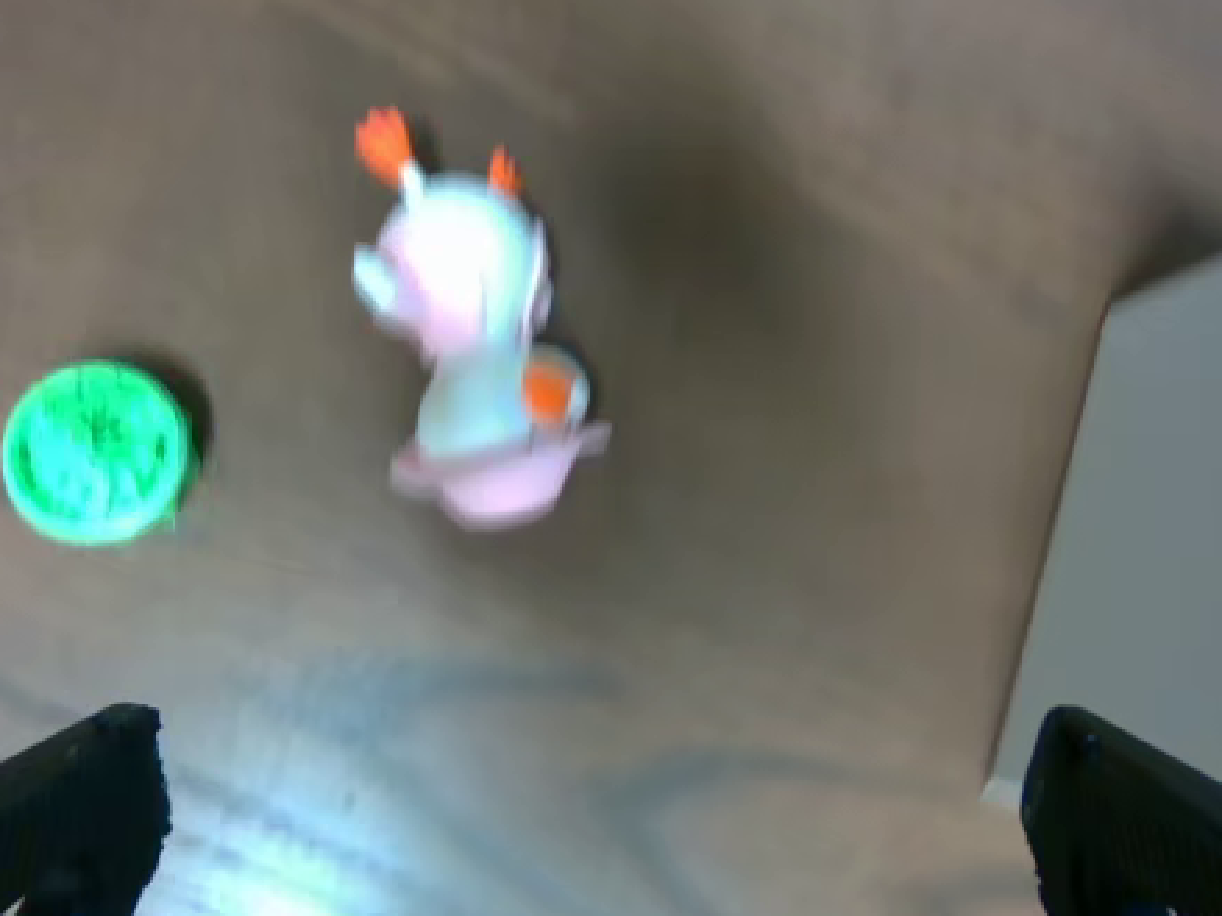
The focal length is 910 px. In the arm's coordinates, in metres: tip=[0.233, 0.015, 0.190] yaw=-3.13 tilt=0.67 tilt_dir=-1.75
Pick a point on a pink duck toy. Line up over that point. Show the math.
Pink duck toy: pixel (449, 279)
Where the gripper would land: (483, 662)
Offset right in the image ≈ -0.016 m
Offset up in the image ≈ 0.111 m
Image right, in the arm's axes = (cos(yaw), sin(yaw)) = (cos(-3.13), sin(-3.13)) = (-1.000, -0.012)
Image up, in the arm's axes = (-sin(yaw), cos(yaw)) = (0.012, -1.000)
Move = offset right × image right + offset up × image up = -0.016 × (-1.000, -0.012) + 0.111 × (0.012, -1.000) = (0.017, -0.111) m
New position = tip + move = (0.233, 0.015) + (0.017, -0.111) = (0.250, -0.096) m
Length of the move = √(0.017² + (-0.111)²) = 0.112 m
Lined up before moving (within 0.02 m)? 0.112 ≥ 0.02, so no
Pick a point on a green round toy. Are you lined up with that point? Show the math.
Green round toy: pixel (96, 438)
Where the gripper would land: (483, 662)
Offset right in the image ≈ -0.117 m
Offset up in the image ≈ 0.063 m
Image right, in the arm's axes = (cos(yaw), sin(yaw)) = (cos(-3.13), sin(-3.13)) = (-1.000, -0.012)
Image up, in the arm's axes = (-sin(yaw), cos(yaw)) = (0.012, -1.000)
Move = offset right × image right + offset up × image up = -0.117 × (-1.000, -0.012) + 0.063 × (0.012, -1.000) = (0.118, -0.062) m
New position = tip + move = (0.233, 0.015) + (0.118, -0.062) = (0.351, -0.047) m
Length of the move = √(0.118² + (-0.062)²) = 0.133 m
Lined up (within 0.02 m)? 0.133 ≥ 0.02, so no
